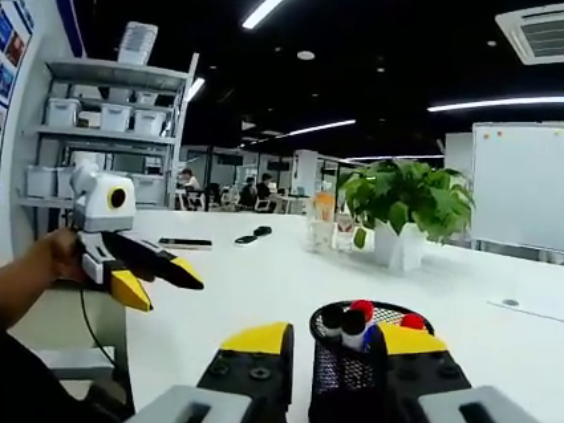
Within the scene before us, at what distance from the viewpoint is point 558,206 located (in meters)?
0.776

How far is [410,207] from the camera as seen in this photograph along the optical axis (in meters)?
0.609

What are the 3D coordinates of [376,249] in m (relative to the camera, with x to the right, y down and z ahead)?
(0.264, 0.111, 0.756)

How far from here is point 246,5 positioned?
7.669ft

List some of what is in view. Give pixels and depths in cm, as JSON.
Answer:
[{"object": "whiteboard", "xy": [554, 190], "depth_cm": 79.2}]

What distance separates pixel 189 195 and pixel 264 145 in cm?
226.4

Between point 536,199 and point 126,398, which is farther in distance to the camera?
point 536,199

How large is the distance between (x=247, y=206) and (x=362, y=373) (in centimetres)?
584.8

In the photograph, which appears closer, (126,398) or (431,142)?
(126,398)

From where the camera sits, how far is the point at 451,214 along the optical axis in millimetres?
640

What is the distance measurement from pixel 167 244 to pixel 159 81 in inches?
85.37

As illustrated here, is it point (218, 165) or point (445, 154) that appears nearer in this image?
point (445, 154)

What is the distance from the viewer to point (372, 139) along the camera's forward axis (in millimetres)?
5269

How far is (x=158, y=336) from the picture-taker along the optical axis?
0.295m

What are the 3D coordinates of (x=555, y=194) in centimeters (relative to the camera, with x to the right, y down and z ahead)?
(119.1, -6.1, 78.8)

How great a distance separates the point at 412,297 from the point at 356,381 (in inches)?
15.45

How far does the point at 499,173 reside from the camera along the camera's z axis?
1.033 meters

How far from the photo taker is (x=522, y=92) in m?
2.399
